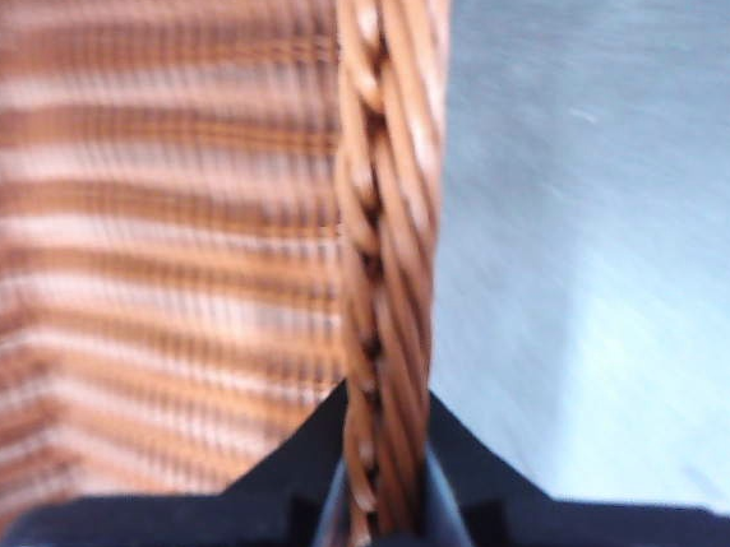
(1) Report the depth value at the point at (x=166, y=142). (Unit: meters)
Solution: 0.186
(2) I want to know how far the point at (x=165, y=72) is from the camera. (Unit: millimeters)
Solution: 180
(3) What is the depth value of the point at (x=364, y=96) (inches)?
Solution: 3.2
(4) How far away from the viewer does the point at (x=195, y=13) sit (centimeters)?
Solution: 17.2
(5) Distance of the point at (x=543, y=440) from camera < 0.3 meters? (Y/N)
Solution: Y
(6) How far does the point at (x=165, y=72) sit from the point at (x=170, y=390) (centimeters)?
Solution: 10.8
